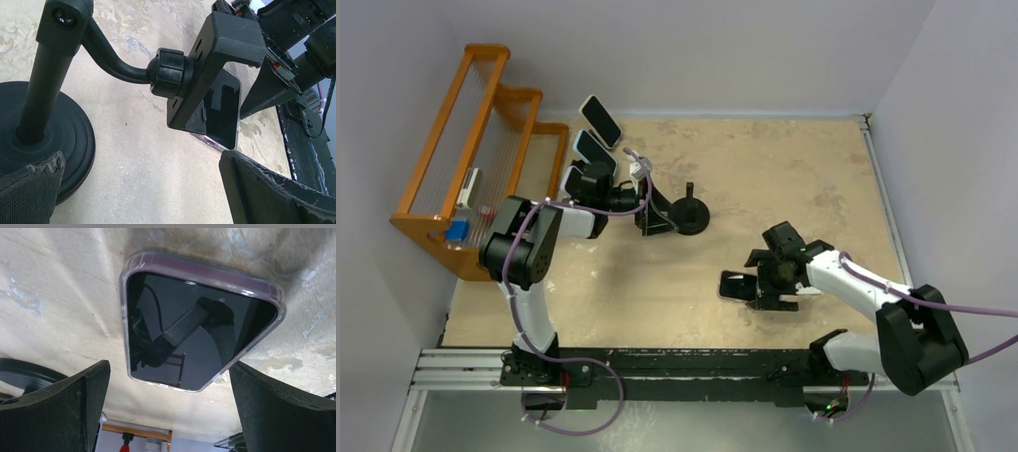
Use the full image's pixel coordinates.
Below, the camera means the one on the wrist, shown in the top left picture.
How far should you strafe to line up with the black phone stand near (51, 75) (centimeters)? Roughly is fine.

For the black phone stand near (51, 75): 5 cm left.

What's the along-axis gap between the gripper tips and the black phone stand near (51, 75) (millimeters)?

25 mm along the approach axis.

